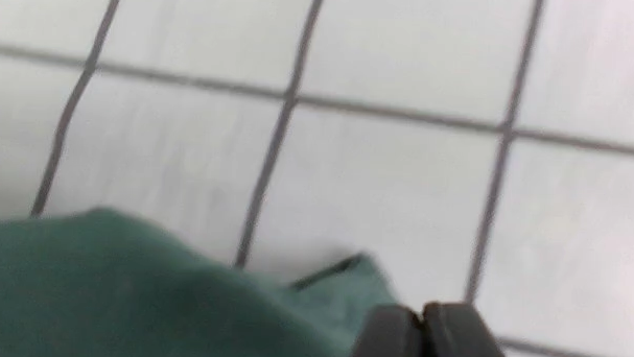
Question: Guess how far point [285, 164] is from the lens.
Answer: 0.375 m

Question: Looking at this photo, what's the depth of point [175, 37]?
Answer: 0.399 m

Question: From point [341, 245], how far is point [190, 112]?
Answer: 0.084 m

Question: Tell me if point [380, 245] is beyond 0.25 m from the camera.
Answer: Yes

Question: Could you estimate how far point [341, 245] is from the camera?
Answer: 0.363 m

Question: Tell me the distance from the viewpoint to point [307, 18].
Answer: 0.388 m

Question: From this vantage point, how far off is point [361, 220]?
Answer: 0.363 m

